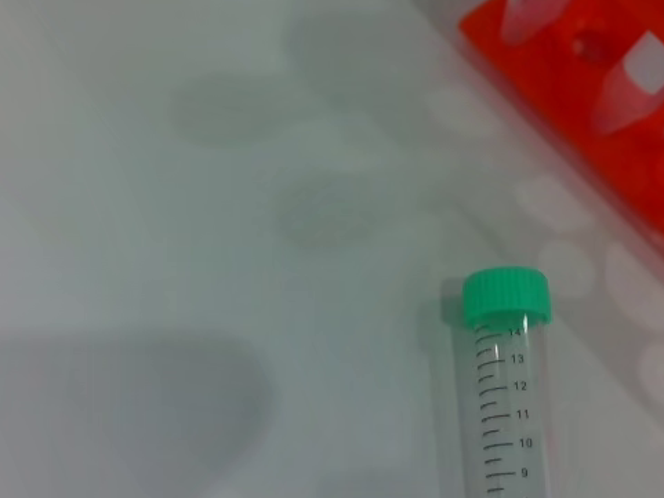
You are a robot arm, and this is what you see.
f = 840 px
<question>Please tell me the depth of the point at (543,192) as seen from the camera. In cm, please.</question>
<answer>23.1 centimeters.</answer>
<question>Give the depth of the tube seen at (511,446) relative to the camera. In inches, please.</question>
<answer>7.4 inches.</answer>
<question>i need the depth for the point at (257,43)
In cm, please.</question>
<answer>22.8 centimeters.</answer>
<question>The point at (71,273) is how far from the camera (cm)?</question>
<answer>19.4 centimeters.</answer>
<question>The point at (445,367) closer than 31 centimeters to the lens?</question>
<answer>Yes.</answer>
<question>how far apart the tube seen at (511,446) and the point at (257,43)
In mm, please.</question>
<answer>123 millimeters.</answer>
